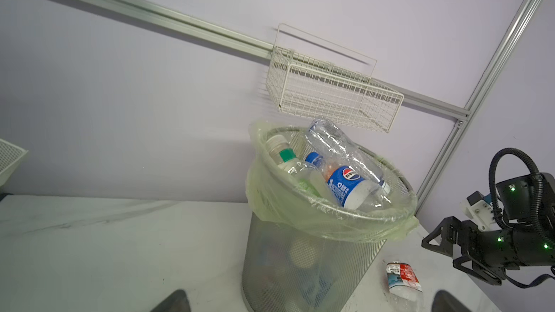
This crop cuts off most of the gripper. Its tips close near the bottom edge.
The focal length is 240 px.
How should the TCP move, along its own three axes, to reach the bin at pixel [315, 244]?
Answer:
Right by 0.1 inches, then down by 5.6 inches, then forward by 7.1 inches.
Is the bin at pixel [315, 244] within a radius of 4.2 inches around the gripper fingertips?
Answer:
No.
